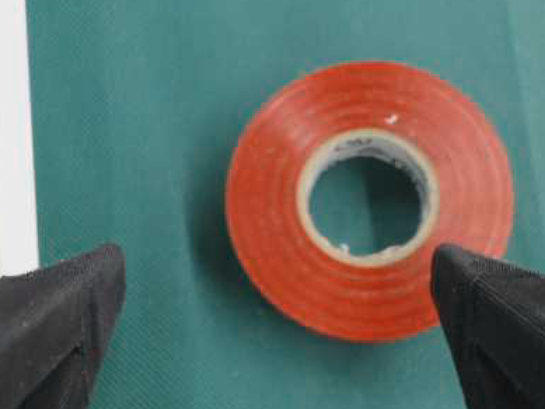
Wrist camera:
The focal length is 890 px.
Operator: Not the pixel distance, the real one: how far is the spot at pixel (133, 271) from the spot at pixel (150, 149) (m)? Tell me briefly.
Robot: The 3D distance between the spot at pixel (133, 271) and the spot at pixel (150, 149) comes to 0.035m.
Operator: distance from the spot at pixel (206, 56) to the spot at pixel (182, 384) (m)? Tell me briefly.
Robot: As the crow flies, the spot at pixel (206, 56) to the spot at pixel (182, 384) is 0.094m.
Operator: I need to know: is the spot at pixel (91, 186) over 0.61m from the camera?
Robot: No.
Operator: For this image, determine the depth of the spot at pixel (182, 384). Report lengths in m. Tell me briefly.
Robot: Relative to the camera, the spot at pixel (182, 384) sits at a depth of 0.238m.
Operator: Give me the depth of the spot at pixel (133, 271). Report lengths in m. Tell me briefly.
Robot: Looking through the camera, the spot at pixel (133, 271) is about 0.246m away.
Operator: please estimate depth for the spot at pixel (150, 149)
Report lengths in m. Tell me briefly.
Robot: The estimated depth of the spot at pixel (150, 149) from the camera is 0.253m.
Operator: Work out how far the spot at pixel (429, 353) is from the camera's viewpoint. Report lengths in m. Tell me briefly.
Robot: The spot at pixel (429, 353) sits 0.239m from the camera.
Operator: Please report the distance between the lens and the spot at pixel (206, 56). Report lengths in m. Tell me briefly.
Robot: The spot at pixel (206, 56) has a depth from the camera of 0.259m.
